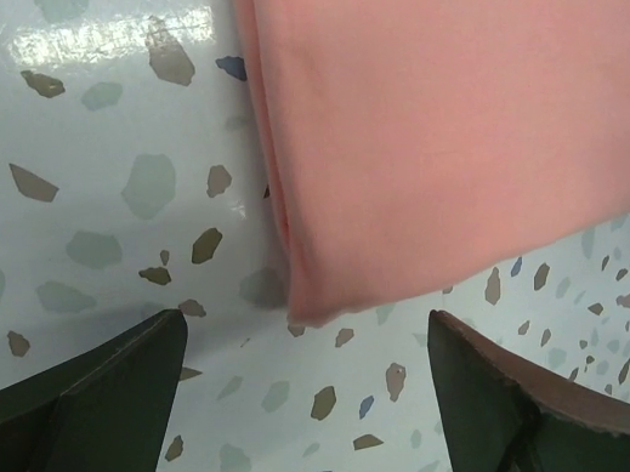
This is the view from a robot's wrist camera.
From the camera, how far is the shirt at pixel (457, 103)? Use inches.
around 6.9 inches
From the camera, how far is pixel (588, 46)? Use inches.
around 8.1 inches
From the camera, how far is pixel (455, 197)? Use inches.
around 7.1 inches
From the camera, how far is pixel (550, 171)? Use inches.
around 8.0 inches
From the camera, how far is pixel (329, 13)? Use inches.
around 5.9 inches
